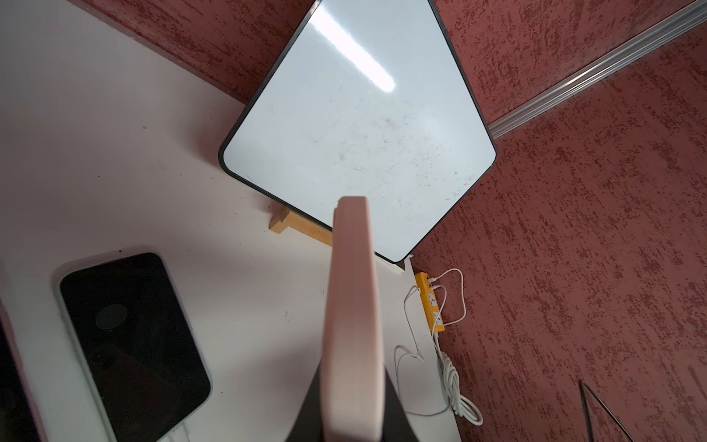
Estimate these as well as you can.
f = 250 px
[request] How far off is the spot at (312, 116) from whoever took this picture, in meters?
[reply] 0.306 meters
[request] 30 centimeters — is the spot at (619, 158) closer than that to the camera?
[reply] no
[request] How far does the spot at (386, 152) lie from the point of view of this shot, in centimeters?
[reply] 37.9 centimeters
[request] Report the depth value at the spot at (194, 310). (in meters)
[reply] 0.267 meters
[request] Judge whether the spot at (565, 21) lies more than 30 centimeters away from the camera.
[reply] yes
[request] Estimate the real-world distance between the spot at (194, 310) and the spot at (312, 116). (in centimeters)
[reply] 24.7 centimeters
